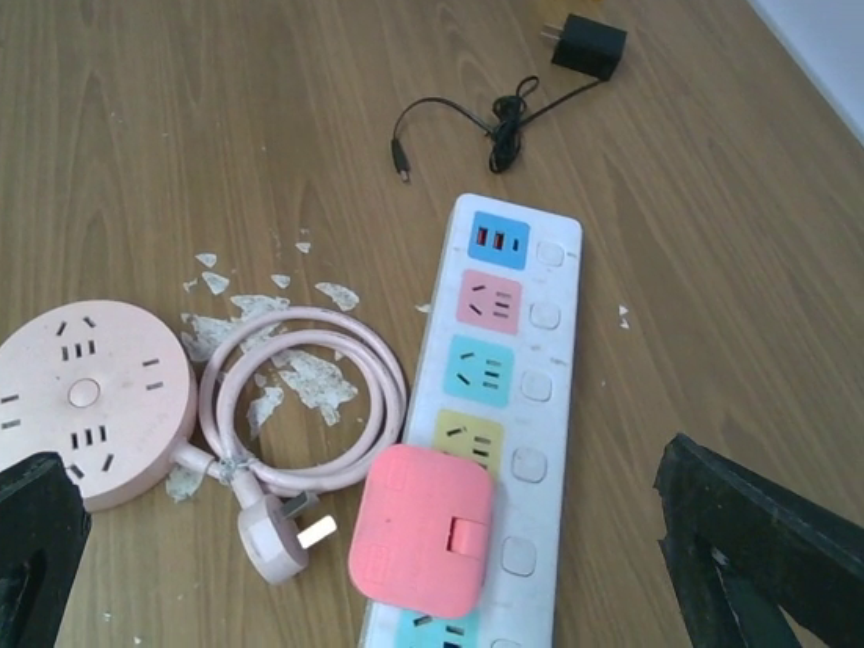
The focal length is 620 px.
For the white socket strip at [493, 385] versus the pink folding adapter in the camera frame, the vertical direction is up.
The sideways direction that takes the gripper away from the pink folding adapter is left.
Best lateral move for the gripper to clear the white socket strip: left.
